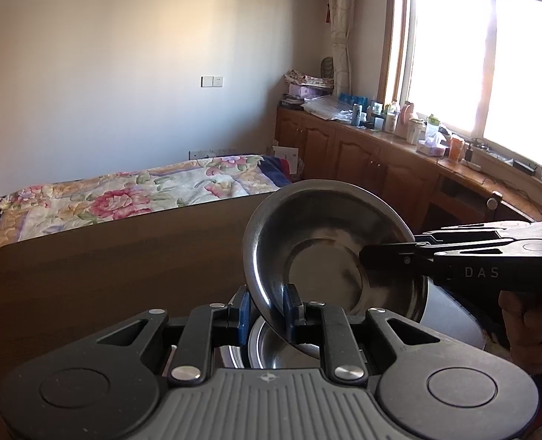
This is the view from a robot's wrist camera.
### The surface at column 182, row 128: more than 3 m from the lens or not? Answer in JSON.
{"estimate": false}

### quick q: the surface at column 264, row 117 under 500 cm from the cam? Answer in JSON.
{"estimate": true}

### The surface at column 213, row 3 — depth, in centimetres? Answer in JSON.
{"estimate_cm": 155.5}

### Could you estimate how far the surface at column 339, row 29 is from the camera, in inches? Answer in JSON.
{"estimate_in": 67.6}

